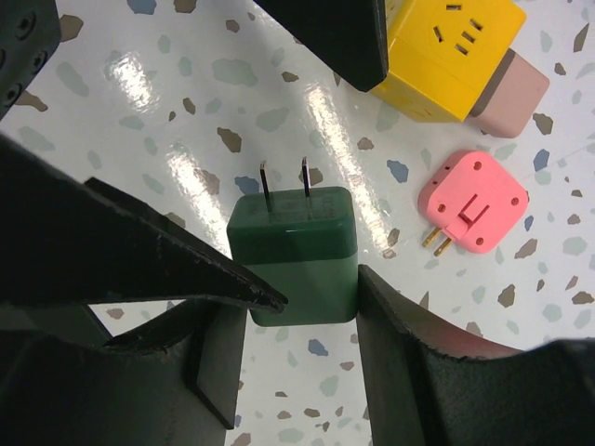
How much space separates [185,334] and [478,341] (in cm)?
6.0

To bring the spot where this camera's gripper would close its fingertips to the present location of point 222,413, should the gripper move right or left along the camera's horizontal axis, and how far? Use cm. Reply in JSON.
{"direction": "left", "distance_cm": 2.0}

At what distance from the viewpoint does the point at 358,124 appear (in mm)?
239

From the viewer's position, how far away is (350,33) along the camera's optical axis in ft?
0.365

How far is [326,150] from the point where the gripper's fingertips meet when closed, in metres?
0.116

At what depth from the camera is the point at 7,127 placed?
0.216m

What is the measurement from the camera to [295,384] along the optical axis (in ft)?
0.945

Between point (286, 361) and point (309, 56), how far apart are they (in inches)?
8.57

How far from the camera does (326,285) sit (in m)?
0.121

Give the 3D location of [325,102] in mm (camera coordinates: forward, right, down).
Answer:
(233, 13, -80)

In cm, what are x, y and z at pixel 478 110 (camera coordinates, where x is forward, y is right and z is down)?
(21.2, 10.1, -6.9)

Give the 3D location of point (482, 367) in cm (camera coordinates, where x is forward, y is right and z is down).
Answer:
(4.5, 2.2, 1.7)

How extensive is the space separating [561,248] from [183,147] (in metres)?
0.291

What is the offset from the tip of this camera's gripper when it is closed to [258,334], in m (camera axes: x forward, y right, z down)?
(0.123, -0.033, 0.061)

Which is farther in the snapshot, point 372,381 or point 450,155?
point 450,155

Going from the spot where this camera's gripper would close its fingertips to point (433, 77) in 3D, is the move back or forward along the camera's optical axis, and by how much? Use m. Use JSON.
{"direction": "forward", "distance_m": 0.030}

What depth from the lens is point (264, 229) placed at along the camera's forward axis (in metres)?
0.112

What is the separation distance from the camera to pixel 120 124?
223 mm

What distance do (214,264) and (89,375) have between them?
28mm

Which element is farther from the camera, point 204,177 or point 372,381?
point 204,177

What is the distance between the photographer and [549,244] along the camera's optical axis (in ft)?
0.921

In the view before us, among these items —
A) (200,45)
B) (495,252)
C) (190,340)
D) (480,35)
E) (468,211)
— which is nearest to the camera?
(190,340)

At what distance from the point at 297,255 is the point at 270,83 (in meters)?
0.150

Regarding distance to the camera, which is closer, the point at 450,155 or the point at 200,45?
the point at 200,45

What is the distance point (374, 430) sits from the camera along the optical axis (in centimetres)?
10.6

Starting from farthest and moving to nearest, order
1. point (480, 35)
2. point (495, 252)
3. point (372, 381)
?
1. point (495, 252)
2. point (480, 35)
3. point (372, 381)

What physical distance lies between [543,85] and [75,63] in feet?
0.904
